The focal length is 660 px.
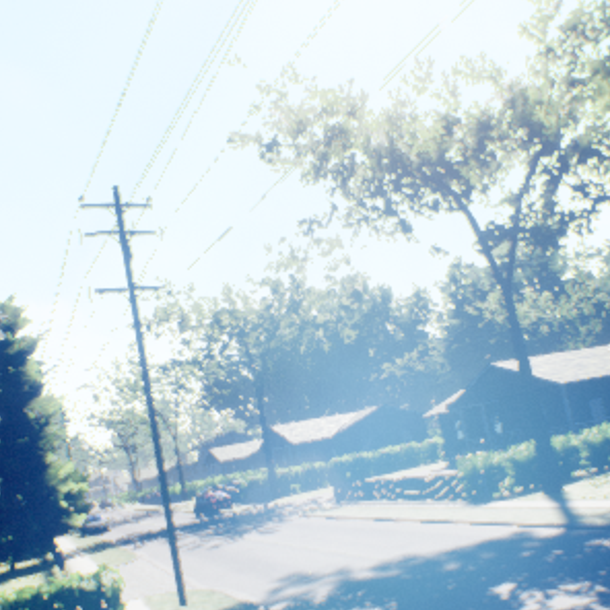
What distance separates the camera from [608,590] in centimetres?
1139

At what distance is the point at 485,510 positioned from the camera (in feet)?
77.7

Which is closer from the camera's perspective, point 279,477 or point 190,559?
point 190,559

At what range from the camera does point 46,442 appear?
38.7 metres

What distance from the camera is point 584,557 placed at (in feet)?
46.4

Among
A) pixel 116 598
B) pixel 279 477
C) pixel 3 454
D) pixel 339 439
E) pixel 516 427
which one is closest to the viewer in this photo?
pixel 116 598

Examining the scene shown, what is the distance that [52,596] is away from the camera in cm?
1344

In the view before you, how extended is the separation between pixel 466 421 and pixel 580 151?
110 feet

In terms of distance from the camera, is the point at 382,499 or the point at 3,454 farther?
the point at 3,454

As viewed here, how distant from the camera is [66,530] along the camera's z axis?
127 feet

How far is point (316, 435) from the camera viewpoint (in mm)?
65630

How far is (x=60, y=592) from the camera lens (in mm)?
13418

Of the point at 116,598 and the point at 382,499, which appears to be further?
the point at 382,499

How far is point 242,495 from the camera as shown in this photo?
56860 mm

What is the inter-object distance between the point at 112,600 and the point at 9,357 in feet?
95.5

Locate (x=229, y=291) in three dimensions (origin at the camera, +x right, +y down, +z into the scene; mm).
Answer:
(-7415, -890, 65967)

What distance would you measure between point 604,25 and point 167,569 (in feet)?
86.4

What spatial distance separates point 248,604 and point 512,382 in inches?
1152

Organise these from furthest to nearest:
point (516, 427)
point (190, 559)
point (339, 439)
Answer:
point (339, 439) → point (516, 427) → point (190, 559)

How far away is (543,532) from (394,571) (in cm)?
461

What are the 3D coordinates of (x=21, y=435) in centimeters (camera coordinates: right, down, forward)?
(-1706, 813, 3950)

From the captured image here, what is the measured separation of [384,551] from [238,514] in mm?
28283

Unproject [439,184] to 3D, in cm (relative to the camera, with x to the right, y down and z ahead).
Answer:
(630, -539, 3120)
